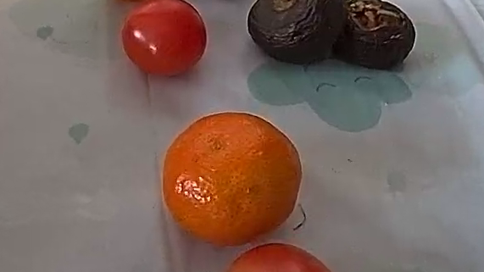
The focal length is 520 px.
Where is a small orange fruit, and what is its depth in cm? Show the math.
Location: (231, 169)
Edges: (162, 179), (300, 179)
Size in the image = 300 - 162 = 138 px
Actual size ≈ 4.0 cm
Depth = focal length * actual size / size in the image = 520 * 4.0 / 138 = 15.1 cm
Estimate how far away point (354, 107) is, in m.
0.20
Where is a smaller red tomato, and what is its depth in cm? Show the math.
Location: (165, 31)
Edges: (121, 35), (206, 35)
Size in the image = 206 - 121 = 85 px
Actual size ≈ 3.1 cm
Depth = focal length * actual size / size in the image = 520 * 3.1 / 85 = 19.0 cm
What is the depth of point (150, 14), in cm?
17.9
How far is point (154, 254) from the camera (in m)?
0.16
